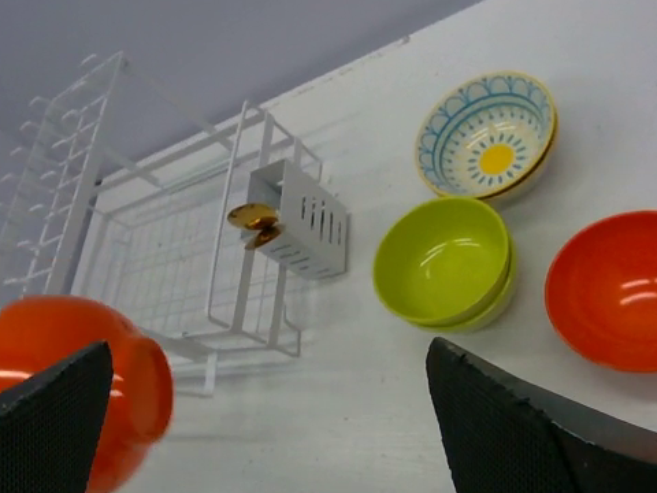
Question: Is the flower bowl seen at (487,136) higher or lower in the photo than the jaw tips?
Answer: In the photo, the flower bowl seen at (487,136) appears higher than the jaw tips.

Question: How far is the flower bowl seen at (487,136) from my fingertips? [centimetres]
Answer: It measures 43.6 cm.

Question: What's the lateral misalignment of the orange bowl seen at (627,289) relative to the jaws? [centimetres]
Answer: From here, 25.4 cm to the right.

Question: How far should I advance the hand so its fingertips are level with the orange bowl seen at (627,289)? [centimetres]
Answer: About 15.3 cm, forward only.

